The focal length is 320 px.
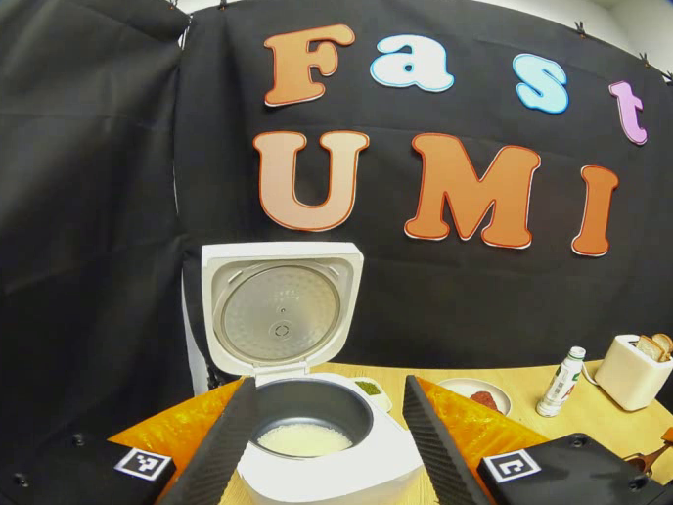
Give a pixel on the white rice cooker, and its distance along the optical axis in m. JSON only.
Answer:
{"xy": [331, 482], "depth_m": 0.254}

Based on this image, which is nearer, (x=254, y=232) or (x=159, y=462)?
(x=159, y=462)

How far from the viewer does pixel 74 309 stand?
0.516 m

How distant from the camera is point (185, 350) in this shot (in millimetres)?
952

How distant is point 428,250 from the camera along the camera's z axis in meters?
0.799

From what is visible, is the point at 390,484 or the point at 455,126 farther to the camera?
the point at 455,126

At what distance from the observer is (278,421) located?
0.484 meters

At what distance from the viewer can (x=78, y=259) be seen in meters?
0.536

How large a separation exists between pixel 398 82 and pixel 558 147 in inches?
19.43

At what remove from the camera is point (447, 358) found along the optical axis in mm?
850

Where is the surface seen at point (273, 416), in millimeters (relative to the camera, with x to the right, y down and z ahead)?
(-112, 331, 479)

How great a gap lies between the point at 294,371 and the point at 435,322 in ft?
1.601

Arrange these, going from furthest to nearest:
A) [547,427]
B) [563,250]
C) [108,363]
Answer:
[563,250]
[108,363]
[547,427]

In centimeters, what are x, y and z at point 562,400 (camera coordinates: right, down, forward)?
(48.8, 35.7, 46.6)

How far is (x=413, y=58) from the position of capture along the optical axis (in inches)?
27.75

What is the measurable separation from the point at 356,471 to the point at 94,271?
71.9cm

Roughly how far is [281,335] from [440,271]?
505 millimetres

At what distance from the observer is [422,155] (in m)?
0.750
